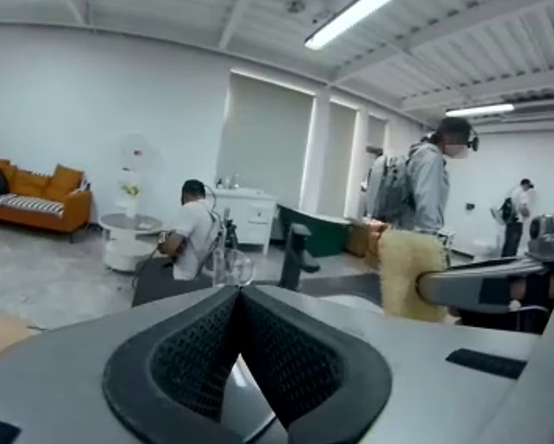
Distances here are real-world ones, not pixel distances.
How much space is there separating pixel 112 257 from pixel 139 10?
9.277 ft

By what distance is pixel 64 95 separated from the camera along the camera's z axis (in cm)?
190.4

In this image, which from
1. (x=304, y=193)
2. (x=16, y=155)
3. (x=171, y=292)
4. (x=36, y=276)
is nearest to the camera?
(x=171, y=292)

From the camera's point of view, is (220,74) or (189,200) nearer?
(189,200)

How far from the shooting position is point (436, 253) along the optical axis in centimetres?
20.0

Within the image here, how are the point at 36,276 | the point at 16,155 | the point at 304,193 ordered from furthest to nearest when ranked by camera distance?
the point at 304,193, the point at 16,155, the point at 36,276

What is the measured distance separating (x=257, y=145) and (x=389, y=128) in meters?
2.97

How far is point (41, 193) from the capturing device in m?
1.93

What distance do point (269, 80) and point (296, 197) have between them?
6.250 feet

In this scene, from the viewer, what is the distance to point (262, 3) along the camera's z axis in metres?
1.80

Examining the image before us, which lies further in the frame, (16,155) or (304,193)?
(304,193)

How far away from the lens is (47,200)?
191.8 centimetres

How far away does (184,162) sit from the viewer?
284.6 cm

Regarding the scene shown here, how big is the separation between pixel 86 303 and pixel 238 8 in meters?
2.91

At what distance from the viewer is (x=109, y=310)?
4.404 ft

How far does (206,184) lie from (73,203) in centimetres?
166.6

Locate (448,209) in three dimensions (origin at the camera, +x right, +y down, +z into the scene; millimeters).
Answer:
(3752, -126, 4754)

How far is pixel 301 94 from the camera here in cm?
348.6

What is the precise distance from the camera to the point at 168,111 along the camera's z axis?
2.58 meters

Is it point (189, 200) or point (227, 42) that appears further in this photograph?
point (227, 42)

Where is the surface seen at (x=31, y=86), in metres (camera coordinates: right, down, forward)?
(-3.035, -1.560, 1.643)

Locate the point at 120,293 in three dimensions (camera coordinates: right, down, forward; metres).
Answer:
(-1.146, 0.594, 1.554)

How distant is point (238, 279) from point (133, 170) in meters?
2.52
